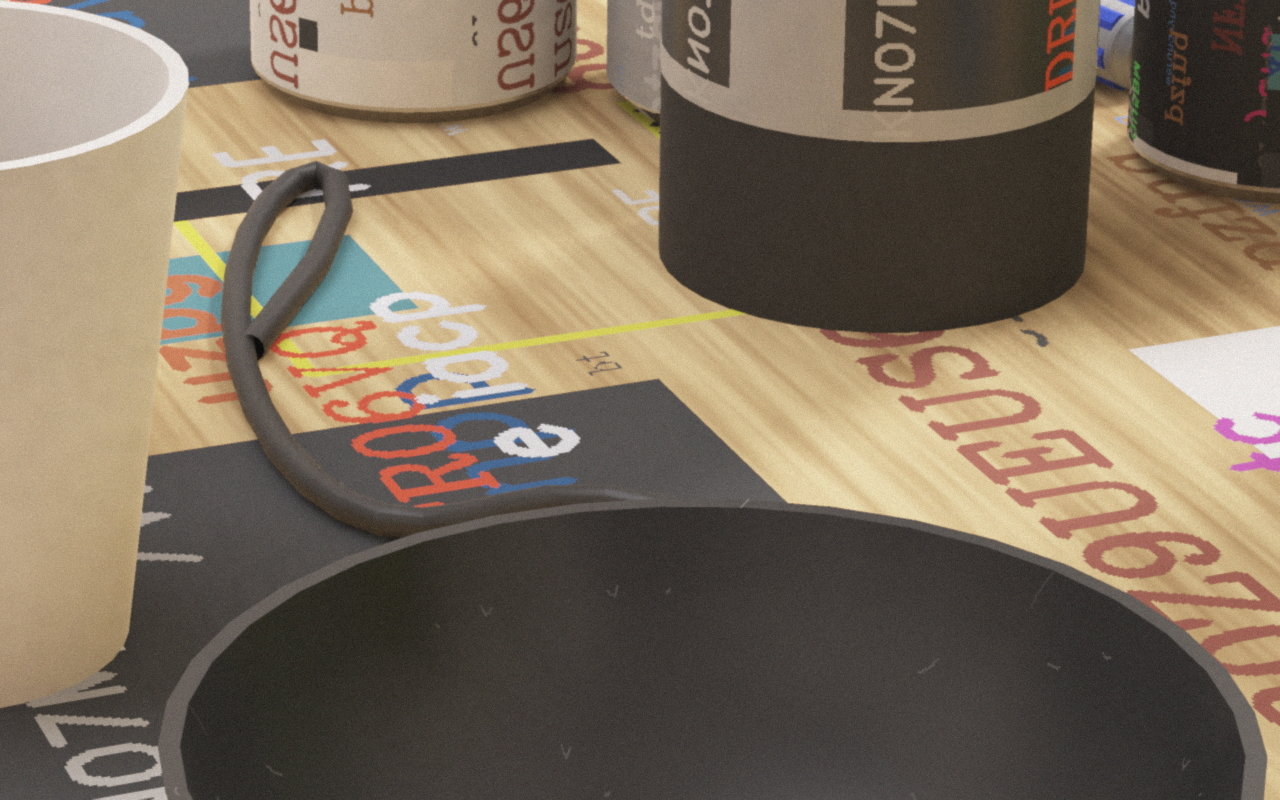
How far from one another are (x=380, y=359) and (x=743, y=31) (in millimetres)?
95

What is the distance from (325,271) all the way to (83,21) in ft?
0.52

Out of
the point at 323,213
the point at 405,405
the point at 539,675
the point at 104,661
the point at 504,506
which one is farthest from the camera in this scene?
the point at 323,213

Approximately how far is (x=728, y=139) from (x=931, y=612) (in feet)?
0.72

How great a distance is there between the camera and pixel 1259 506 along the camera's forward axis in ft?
2.60

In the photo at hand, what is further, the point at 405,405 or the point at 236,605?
the point at 405,405

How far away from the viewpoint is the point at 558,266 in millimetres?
895

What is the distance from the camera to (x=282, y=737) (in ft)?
2.07

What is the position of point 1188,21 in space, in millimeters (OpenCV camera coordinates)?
(115, -80, 923)

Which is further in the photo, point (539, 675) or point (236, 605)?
point (236, 605)

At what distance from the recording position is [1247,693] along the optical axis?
2.377 feet

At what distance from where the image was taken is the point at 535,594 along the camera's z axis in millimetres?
665

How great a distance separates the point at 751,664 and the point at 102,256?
120mm

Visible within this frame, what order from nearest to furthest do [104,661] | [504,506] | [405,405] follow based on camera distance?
[104,661] < [504,506] < [405,405]

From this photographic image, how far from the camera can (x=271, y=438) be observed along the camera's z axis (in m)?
0.80

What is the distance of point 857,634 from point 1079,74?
0.23 m

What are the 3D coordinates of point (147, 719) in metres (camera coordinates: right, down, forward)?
(-0.080, 0.052, 0.711)

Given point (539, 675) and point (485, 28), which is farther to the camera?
point (485, 28)

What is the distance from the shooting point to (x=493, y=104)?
0.97m

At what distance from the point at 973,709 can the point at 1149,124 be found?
0.31 metres

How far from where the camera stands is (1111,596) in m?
0.64

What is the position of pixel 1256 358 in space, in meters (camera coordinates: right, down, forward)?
(0.120, -0.008, 0.855)

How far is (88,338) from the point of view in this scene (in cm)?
69.0
